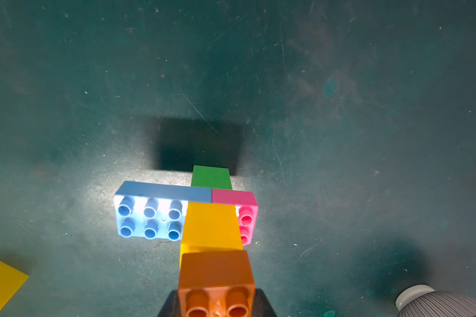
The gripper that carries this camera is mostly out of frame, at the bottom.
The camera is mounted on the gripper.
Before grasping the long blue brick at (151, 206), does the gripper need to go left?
yes
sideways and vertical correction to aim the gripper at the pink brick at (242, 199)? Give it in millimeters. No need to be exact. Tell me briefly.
Adjust 21 mm to the right and 16 mm up.
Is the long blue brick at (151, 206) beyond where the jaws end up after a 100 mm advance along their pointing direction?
no
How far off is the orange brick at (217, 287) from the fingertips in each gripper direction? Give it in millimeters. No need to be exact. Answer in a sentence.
It's 3 mm to the right, 15 mm up and 4 mm back.
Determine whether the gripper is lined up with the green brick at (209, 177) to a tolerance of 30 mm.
yes
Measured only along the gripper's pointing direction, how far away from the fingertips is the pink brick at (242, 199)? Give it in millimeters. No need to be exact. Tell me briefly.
About 61 mm, forward only.
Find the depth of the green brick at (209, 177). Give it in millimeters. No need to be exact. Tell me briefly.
170 mm, roughly.
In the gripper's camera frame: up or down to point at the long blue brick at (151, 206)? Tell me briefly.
Up, in its own frame.
